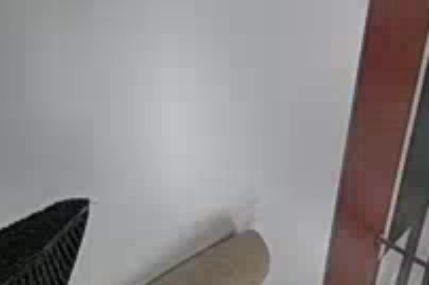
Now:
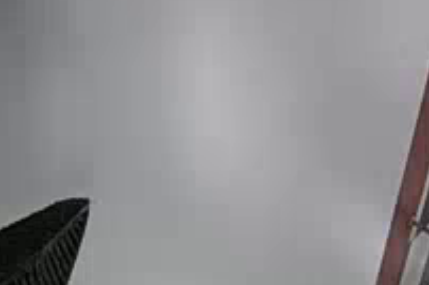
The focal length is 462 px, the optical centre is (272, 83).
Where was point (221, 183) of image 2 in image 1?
[144, 227]
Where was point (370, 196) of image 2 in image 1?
[301, 227]
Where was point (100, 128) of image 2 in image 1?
[18, 188]
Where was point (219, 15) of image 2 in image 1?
[129, 81]
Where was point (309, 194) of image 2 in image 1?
[236, 230]
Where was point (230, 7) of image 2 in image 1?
[139, 73]
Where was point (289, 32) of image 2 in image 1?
[201, 89]
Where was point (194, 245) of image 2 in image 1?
out of view
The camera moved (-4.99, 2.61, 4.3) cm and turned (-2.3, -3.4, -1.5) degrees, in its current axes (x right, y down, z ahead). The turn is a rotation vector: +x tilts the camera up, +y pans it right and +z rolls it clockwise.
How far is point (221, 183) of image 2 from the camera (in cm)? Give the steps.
In image 1: (144, 227)
Lens distortion: small
Without the rotation = (144, 227) rotated by (2.3, 3.4, 1.5) degrees = (171, 202)
Parallax in x = 171 − 221 = -50 px
Pixels from centre = 171 − 272 = -101 px
Depth = (focal length × move right − pixels from centre × move ahead) ÷ parallax = (462 × (-4.99) − (-101) × 4.3) ÷ (-50) = (-2305.38 − (-434.3)) ÷ (-50) = -1871.08 ÷ (-50) = 37.4 cm
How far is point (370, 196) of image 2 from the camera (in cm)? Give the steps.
In image 1: (301, 227)
Lens distortion: small
Without the rotation = (301, 227) rotated by (2.3, 3.4, 1.5) degrees = (325, 209)
Parallax in x = 325 − 370 = -45 px
Pixels from centre = 325 − 272 = 53 px
Depth = (focal length × move right − pixels from centre × move ahead) ÷ parallax = (462 × (-4.99) − 53 × 4.3) ÷ (-45) = (-2305.38 − 227.9) ÷ (-45) = -2533.28 ÷ (-45) = 56.3 cm
